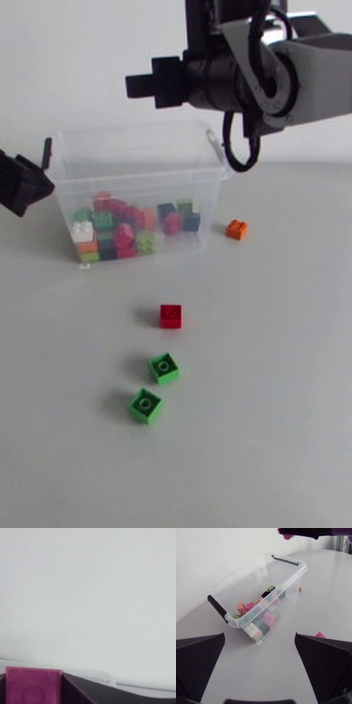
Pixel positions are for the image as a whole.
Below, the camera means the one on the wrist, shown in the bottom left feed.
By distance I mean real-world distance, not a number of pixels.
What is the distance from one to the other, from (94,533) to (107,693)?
0.420 metres

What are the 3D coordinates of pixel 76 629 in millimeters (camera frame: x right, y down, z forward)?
(-30, 37, 516)

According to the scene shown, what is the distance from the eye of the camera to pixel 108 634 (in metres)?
0.508

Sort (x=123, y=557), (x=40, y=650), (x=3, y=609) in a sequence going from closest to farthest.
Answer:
(x=123, y=557)
(x=3, y=609)
(x=40, y=650)

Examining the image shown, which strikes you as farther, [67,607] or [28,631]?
[28,631]

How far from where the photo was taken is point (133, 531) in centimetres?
40.6

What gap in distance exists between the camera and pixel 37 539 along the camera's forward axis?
438 mm

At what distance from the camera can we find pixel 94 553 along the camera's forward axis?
437 millimetres

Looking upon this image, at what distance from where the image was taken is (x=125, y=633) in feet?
1.640

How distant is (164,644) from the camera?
1.627 ft

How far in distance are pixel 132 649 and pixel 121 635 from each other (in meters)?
0.056

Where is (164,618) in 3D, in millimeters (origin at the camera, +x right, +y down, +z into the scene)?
(210, 4, 470)

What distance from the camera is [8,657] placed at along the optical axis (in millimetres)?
585

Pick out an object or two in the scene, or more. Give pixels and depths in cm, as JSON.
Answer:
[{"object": "magenta duplo brick", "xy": [33, 693], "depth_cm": 9.0}]

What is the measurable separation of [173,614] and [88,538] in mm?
291

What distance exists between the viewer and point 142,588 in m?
0.452

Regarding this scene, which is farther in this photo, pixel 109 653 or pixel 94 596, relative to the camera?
pixel 109 653

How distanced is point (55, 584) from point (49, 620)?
106 millimetres
